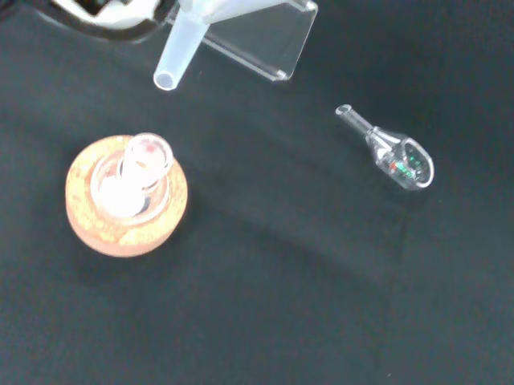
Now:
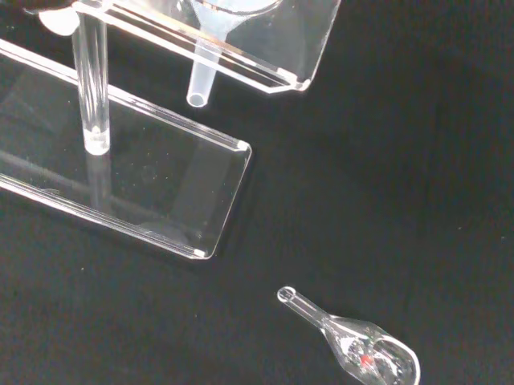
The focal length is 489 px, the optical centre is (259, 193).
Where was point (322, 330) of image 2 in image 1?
[366, 136]
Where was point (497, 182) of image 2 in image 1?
[492, 61]
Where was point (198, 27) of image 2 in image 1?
out of view
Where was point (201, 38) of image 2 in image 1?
out of view
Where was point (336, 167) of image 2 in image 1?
[377, 32]
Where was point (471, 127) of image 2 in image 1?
[475, 20]
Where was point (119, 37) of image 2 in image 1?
out of view
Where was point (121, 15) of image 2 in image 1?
out of view
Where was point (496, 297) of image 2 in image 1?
[487, 137]
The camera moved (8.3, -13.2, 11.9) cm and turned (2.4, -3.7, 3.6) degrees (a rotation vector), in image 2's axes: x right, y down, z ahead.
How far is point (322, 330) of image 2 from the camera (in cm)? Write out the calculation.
Match in image 1: (366, 136)
Lens distortion: small
Without the rotation = (366, 136) rotated by (-2.4, 3.7, -3.6) degrees = (396, 148)
Shift in y = 148 - 330 = -182 px
Pixels from centre = 148 - 193 = -45 px
Depth = (focal length × move down - pixels from centre × move ahead) / shift = (489 × (-13.2) - (-45) × 11.9) / (-182) = (-6454.8 - (-535.5)) / (-182) = -5919.3 / (-182) = 32.5 cm
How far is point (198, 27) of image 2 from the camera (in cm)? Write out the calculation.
Match in image 1: out of view, so can't triangulate
Depth by eye ≈ 16.8 cm
